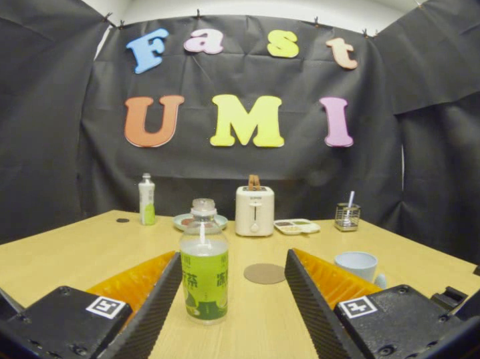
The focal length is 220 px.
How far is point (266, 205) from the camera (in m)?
0.670
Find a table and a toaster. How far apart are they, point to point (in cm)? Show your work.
Table: at (64, 251), depth: about 36.3 cm
Toaster: at (254, 209), depth: about 66.6 cm
Difference in the image plane: about 48.6 cm
Depth difference = 66.6 - 36.3 = 30.3 cm
Straight-line distance = sqrt(difference in the image plane^2 + depth difference^2) = sqrt(48.6^2 + 30.3^2) = 57.3 cm
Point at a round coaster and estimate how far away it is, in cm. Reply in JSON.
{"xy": [265, 273], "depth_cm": 39.8}
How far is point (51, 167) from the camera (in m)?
0.737
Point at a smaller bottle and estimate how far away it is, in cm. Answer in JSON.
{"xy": [146, 199], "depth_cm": 72.0}
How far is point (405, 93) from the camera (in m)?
0.862
